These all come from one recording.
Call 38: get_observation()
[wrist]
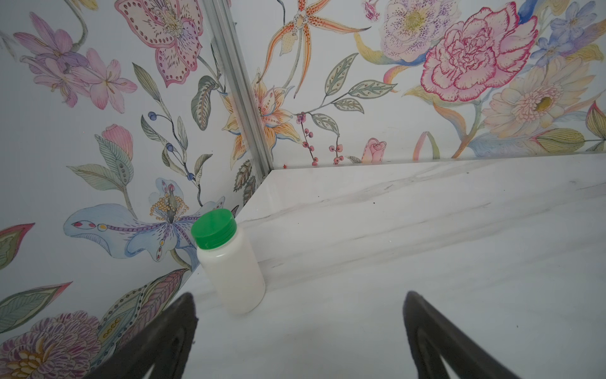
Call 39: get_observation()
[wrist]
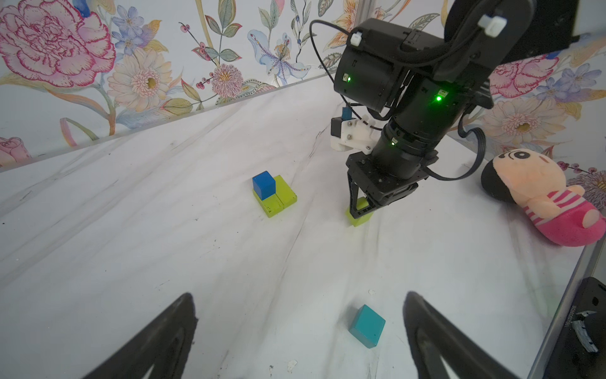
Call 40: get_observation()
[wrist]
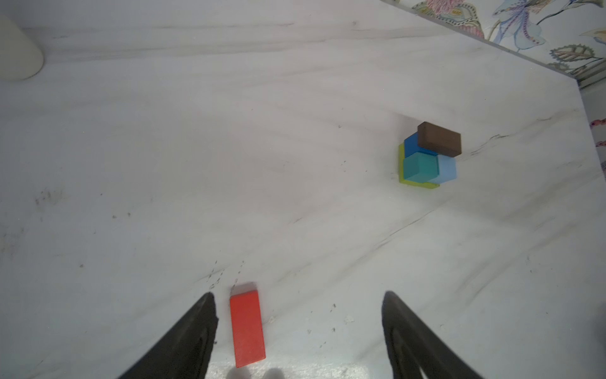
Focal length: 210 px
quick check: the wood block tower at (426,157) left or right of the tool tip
right
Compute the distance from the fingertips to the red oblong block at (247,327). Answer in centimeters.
16.3
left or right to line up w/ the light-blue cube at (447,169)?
right
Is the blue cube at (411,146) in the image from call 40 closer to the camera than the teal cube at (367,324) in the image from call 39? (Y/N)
N.
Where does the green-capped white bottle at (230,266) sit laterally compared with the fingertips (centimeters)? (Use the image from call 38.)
left by 6.5
